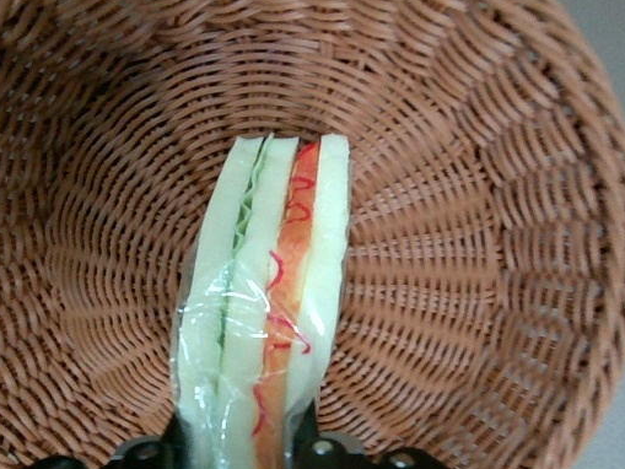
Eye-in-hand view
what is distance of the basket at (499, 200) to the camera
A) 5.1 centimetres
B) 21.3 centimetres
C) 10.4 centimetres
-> B) 21.3 centimetres
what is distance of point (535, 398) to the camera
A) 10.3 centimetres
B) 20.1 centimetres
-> B) 20.1 centimetres
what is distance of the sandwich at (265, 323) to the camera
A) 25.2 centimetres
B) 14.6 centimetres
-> B) 14.6 centimetres
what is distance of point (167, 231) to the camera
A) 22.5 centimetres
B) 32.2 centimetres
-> A) 22.5 centimetres
